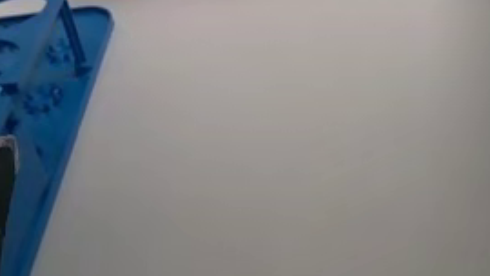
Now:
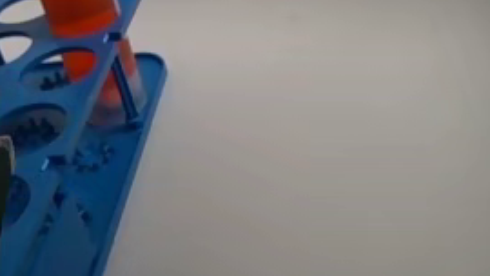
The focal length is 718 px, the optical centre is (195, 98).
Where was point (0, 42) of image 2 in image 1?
out of view
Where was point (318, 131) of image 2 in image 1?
[258, 70]
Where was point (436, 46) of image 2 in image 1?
out of view
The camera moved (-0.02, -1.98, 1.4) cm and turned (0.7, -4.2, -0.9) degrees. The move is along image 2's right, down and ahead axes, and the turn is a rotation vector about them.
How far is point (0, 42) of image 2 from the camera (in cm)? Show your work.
In image 1: out of view, so can't triangulate
Depth ≈ 33.1 cm
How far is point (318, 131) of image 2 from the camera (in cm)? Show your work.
In image 1: (258, 70)
Lens distortion: small
Without the rotation = (258, 70) rotated by (-0.7, 4.2, 0.9) degrees = (312, 80)
Disparity in y = 80 - 131 = -51 px
Pixels from centre = 80 - 98 = -18 px
Depth = (focal length * move down - pixels from centre * move ahead) / disparity = (718 * (-1.98) - (-18) * 1.4) / (-51) = (-1421.64 - (-25.2)) / (-51) = -1396.44 / (-51) = 27.4 cm
